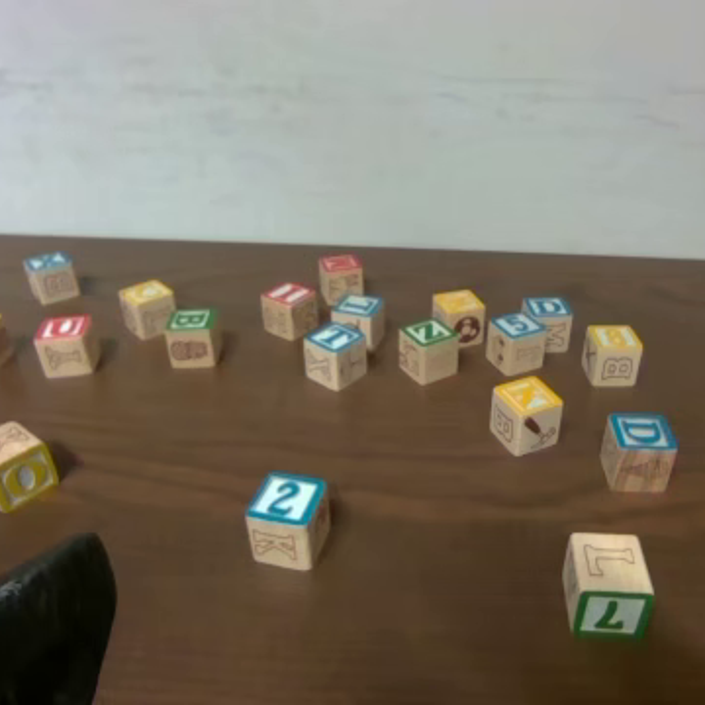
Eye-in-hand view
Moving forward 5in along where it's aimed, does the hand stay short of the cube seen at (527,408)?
yes
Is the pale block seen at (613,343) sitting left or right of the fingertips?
right
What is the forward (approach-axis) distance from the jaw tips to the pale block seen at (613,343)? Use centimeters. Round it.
31cm
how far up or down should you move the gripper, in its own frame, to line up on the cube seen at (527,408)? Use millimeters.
down 105mm
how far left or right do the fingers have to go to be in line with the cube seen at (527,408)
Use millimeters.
right 56mm
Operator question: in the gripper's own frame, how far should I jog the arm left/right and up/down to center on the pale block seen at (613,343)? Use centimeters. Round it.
right 12cm, down 10cm
